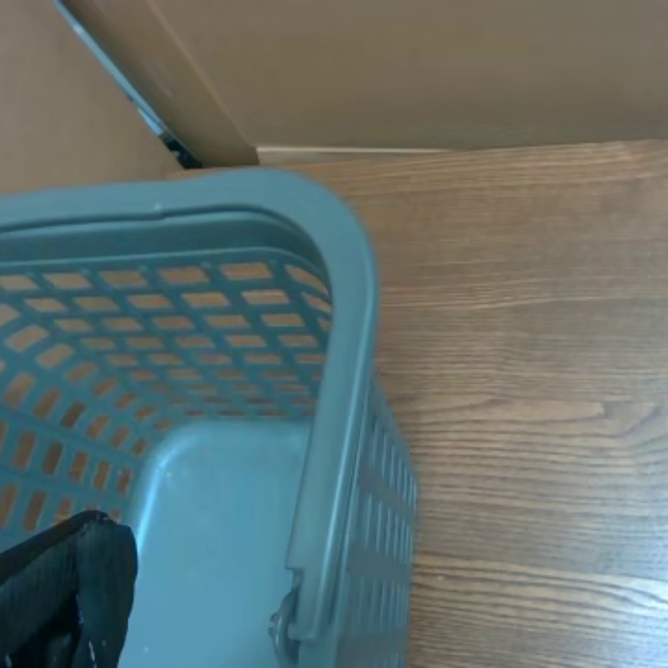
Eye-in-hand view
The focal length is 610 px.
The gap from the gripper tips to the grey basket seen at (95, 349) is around 35.3 cm.
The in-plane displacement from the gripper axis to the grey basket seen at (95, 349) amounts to 20.2 cm left and 10.5 cm down.
